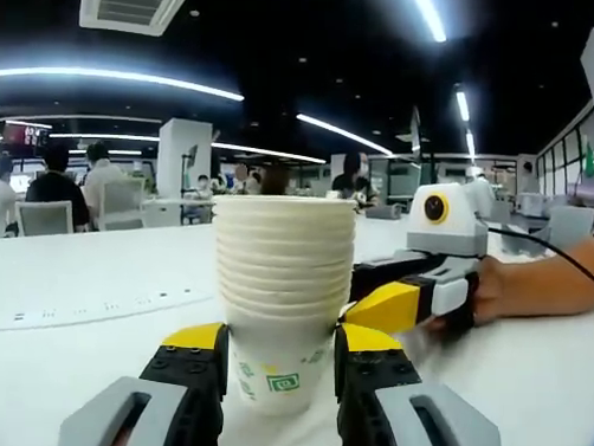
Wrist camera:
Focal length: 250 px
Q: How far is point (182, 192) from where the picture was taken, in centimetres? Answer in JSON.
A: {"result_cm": 394.7}
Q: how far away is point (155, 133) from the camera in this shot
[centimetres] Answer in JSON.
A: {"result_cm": 507.4}
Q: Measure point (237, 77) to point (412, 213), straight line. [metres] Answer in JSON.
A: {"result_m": 3.823}
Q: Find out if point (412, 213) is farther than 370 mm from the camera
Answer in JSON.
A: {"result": false}
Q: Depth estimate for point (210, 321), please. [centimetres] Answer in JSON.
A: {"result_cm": 23.4}
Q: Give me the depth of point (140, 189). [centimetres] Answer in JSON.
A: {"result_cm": 187.7}
